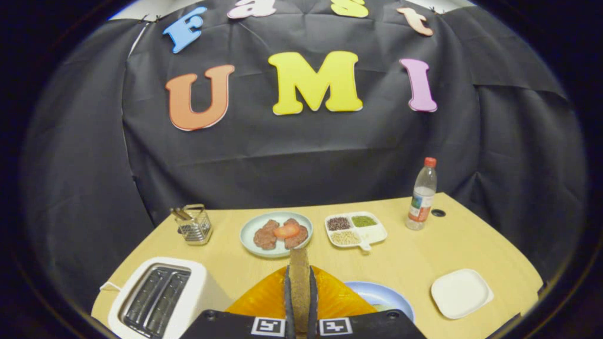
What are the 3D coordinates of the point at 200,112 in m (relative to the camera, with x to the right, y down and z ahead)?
(-0.411, -0.278, 0.670)

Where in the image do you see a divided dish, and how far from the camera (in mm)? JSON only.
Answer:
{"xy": [355, 229], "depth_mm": 480}

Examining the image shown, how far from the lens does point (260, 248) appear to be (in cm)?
43.6

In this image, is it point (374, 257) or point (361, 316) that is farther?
point (374, 257)

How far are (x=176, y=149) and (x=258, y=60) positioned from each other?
1.781ft

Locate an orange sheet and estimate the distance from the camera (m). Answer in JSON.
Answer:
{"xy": [331, 299], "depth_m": 0.082}

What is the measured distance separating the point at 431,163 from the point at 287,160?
510 millimetres

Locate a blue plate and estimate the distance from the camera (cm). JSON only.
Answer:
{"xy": [384, 295], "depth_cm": 23.9}

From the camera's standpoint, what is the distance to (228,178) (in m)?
0.739

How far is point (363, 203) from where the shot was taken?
2.154 ft

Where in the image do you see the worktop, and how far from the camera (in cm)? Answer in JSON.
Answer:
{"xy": [413, 257], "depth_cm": 34.8}

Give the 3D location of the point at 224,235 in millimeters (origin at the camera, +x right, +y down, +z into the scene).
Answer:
(-231, 221, 500)

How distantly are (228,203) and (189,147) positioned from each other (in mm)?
323

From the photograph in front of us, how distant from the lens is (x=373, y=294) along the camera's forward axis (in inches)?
9.81

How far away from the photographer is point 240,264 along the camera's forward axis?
0.383 metres

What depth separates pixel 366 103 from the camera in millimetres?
696

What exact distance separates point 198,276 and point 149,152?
2.580 feet

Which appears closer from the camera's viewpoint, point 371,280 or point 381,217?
point 371,280

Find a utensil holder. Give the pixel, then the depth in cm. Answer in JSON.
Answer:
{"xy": [194, 223], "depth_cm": 43.1}

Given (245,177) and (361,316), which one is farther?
(245,177)

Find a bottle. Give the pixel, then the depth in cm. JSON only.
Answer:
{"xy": [421, 194], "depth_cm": 42.6}

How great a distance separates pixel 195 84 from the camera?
63.8 cm

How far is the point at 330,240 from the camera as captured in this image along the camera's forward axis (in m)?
0.468
